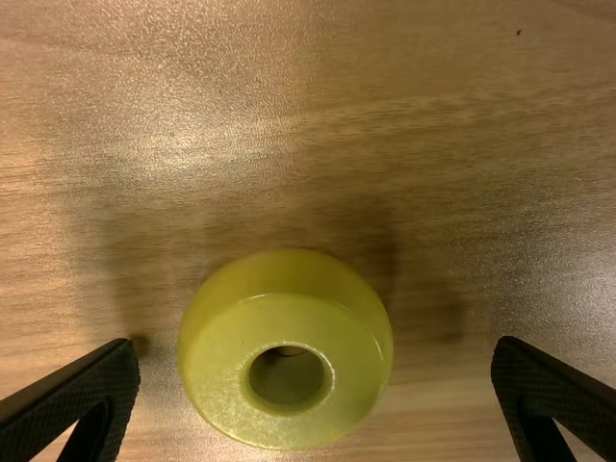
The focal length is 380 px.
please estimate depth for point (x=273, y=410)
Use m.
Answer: 0.082
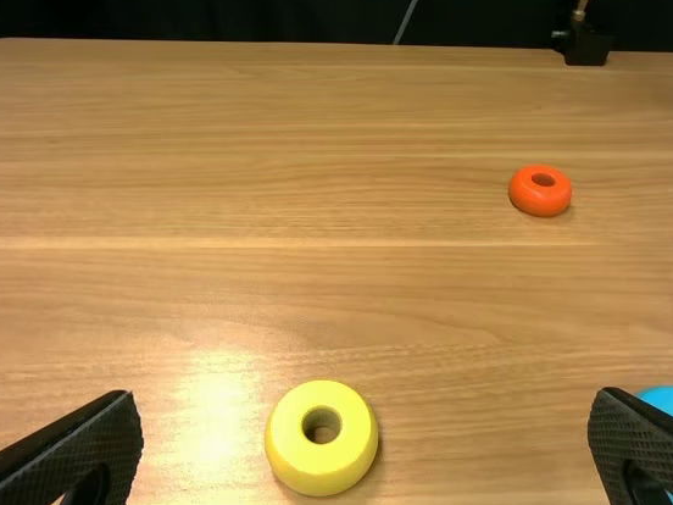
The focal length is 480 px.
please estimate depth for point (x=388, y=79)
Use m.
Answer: 0.495
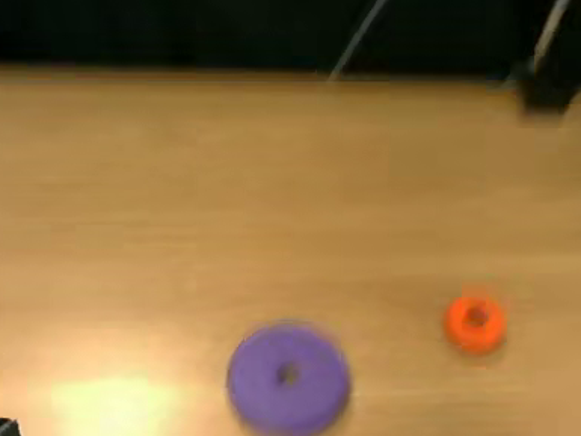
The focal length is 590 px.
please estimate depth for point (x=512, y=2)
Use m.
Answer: 0.686
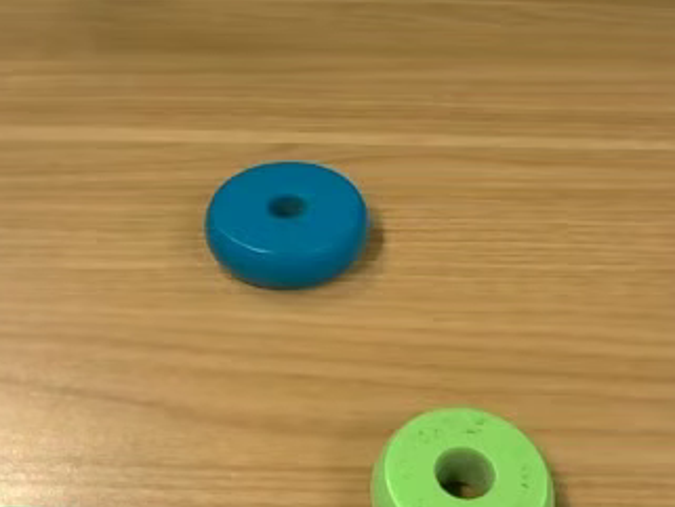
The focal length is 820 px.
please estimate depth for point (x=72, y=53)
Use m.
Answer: 0.485
